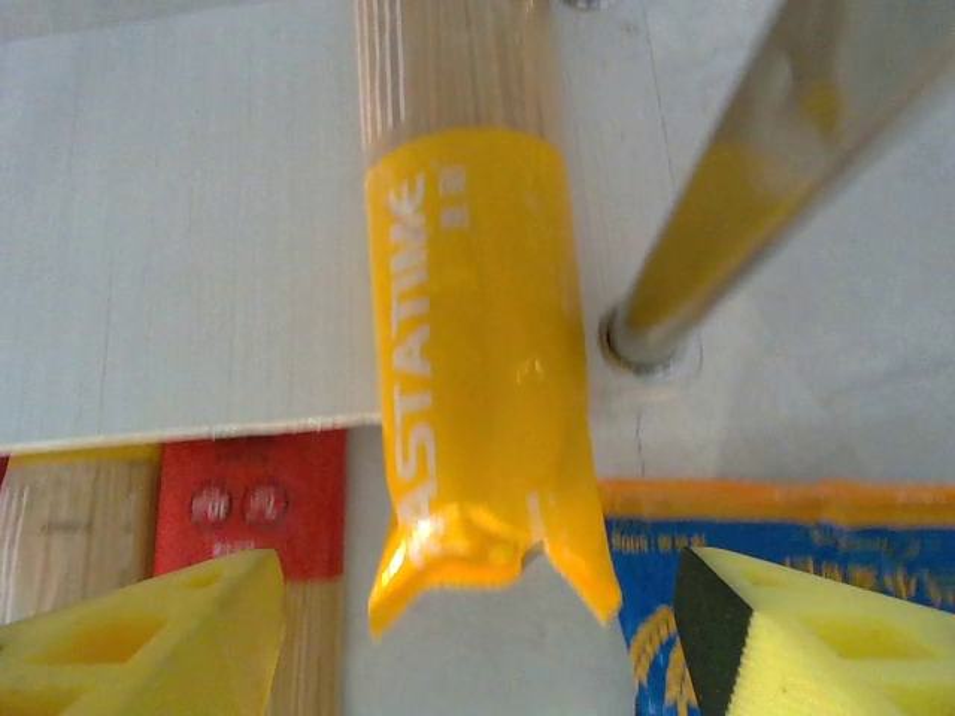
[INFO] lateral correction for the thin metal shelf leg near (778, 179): right
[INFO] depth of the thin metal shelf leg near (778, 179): 9 centimetres
